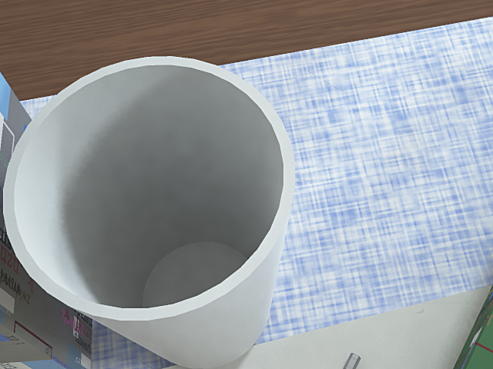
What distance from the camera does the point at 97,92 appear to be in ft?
0.68

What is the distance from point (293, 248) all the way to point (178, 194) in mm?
61

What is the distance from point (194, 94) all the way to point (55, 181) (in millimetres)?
49

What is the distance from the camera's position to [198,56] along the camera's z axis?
1.26m

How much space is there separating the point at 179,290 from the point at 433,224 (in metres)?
0.11

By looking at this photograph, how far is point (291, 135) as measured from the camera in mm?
319

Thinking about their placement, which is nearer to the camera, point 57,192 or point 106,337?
point 57,192

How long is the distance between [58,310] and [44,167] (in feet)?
0.21

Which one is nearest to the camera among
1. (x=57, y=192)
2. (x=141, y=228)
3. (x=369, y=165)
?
(x=57, y=192)

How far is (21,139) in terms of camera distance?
195mm

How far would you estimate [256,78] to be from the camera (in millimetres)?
334

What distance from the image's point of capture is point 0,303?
0.647ft

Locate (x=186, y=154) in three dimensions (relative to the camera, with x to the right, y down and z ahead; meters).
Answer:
(-0.020, -0.010, 0.240)

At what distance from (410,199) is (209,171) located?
9.9 cm

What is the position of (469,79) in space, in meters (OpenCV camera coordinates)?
(0.102, -0.048, 0.325)

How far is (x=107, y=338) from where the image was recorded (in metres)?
0.28

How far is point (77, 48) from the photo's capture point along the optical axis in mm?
1289

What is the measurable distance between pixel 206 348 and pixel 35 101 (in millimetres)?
169

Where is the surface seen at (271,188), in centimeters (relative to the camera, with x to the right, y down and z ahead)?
(0.8, 0.1, 21.4)

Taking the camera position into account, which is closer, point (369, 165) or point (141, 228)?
point (141, 228)

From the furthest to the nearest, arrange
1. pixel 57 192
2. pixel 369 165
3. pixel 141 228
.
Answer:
1. pixel 369 165
2. pixel 141 228
3. pixel 57 192

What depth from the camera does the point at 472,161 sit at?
307 mm
